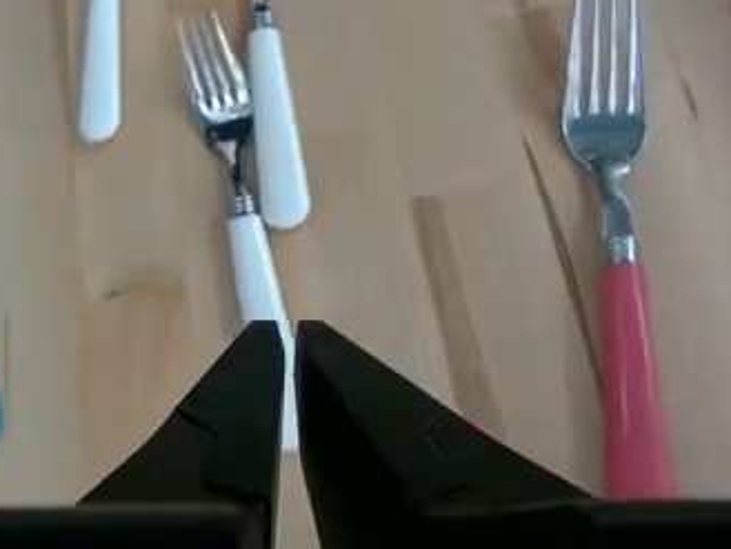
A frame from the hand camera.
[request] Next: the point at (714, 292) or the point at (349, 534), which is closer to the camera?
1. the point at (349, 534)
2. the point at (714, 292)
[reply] 1
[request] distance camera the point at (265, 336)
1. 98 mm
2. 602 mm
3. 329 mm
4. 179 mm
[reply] 1
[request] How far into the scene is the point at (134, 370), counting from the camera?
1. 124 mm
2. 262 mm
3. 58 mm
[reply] 2
